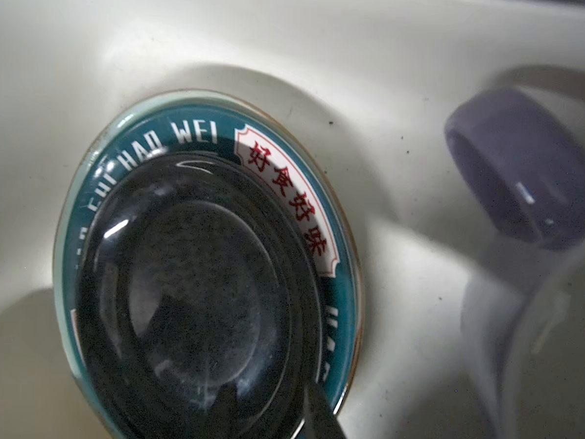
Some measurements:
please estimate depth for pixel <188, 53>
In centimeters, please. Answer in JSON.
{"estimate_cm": 18.1}

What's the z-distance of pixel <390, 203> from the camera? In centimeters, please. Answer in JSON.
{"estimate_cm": 15.6}

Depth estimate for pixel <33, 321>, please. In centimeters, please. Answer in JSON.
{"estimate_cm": 23.1}

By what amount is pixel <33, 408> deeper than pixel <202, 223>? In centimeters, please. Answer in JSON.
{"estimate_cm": 3.6}

